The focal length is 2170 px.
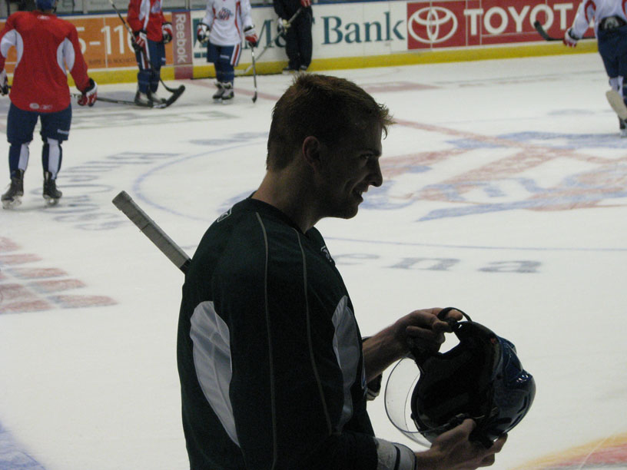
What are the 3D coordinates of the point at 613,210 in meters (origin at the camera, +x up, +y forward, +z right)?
(0.13, 11.95, 1.65)

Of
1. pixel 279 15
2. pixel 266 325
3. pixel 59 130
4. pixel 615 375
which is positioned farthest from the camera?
pixel 279 15

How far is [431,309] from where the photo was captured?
11.2 ft

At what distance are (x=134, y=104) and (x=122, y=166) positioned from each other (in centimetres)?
655

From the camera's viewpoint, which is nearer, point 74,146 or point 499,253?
point 499,253

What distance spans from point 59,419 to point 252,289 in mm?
3859

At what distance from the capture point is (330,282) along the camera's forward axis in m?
2.73

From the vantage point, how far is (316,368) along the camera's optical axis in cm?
263

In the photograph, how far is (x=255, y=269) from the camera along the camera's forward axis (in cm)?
263

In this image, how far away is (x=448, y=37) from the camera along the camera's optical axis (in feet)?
95.9

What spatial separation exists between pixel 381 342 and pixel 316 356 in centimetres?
82

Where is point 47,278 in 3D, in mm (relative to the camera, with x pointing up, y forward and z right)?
(-196, 9805, -1204)

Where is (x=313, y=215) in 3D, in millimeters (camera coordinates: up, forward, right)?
(27, 2990, -1)

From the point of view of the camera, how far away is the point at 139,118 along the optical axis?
20859 mm

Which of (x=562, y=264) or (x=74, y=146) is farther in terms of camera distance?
(x=74, y=146)

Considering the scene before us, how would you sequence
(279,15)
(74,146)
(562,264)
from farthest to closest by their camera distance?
1. (279,15)
2. (74,146)
3. (562,264)

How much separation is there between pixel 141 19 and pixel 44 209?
861 cm

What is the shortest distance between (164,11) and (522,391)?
916 inches

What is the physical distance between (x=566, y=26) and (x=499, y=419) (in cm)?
2740

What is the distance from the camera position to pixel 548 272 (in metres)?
9.51

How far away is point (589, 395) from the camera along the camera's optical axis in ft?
21.3

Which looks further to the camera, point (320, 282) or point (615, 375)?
point (615, 375)

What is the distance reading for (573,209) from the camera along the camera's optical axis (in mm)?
12102
